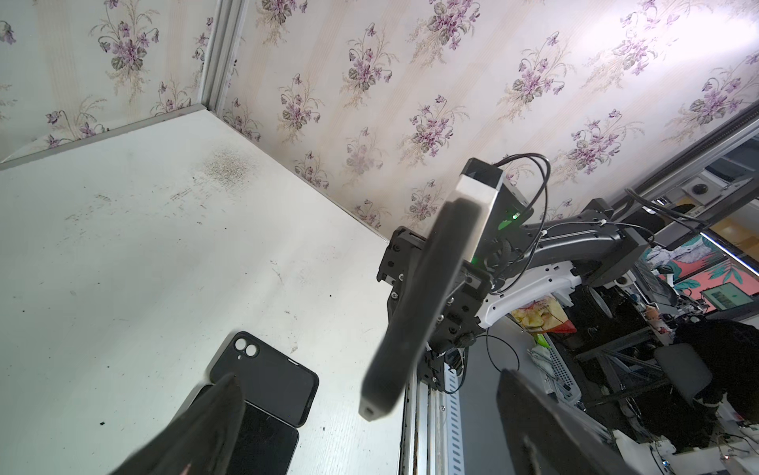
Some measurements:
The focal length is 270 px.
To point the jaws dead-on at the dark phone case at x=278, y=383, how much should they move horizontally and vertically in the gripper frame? To line the gripper up with the dark phone case at x=278, y=383 in its own frame, it should move 141 millimetres left and 278 millimetres down.
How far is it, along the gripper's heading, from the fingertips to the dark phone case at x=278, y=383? The axial distance from the jaws to the dark phone case at x=278, y=383 is 204 millimetres.
